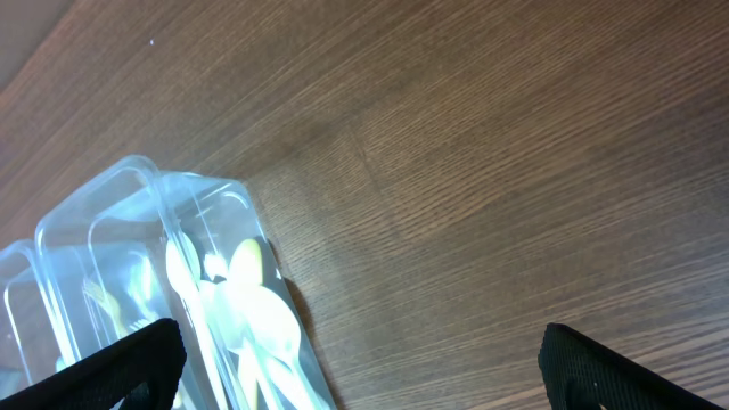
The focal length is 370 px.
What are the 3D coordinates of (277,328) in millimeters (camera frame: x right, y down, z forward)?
(-69, 102, 302)

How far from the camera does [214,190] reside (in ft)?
1.074

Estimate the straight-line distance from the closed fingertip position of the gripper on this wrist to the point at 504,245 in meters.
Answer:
0.175

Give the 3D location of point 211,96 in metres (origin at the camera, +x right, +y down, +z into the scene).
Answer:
(-0.132, -0.095, 0.325)

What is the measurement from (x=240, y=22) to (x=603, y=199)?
0.304m

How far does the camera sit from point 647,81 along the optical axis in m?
0.210

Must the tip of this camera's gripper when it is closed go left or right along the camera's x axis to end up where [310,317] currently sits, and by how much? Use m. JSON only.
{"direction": "left", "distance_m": 0.041}

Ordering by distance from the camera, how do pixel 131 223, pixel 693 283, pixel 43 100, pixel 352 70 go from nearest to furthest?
1. pixel 693 283
2. pixel 352 70
3. pixel 131 223
4. pixel 43 100

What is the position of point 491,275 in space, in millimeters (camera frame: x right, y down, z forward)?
(87, 48, 246)

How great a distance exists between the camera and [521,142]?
23.6 cm

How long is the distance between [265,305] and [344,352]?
0.248ft

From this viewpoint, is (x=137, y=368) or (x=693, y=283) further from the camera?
(x=693, y=283)

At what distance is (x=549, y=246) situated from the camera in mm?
233

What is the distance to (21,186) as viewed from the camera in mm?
433

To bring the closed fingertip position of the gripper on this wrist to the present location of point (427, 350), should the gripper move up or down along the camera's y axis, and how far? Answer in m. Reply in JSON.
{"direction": "down", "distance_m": 0.070}

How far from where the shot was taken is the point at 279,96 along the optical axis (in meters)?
0.300

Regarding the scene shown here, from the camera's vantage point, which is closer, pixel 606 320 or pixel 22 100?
pixel 606 320

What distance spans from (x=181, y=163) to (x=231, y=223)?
7.9 centimetres

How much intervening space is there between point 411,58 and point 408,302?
6.84 inches

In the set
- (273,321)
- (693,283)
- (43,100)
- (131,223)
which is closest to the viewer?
(693,283)

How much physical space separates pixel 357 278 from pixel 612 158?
0.608 ft

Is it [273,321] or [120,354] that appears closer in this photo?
[120,354]

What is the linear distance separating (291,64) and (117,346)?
262mm

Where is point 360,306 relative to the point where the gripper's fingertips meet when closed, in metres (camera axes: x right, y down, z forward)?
(0.000, 0.044, 0.187)

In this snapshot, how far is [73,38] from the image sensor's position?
1.272 feet

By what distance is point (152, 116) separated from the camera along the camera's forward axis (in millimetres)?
352

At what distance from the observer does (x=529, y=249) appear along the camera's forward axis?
237 millimetres
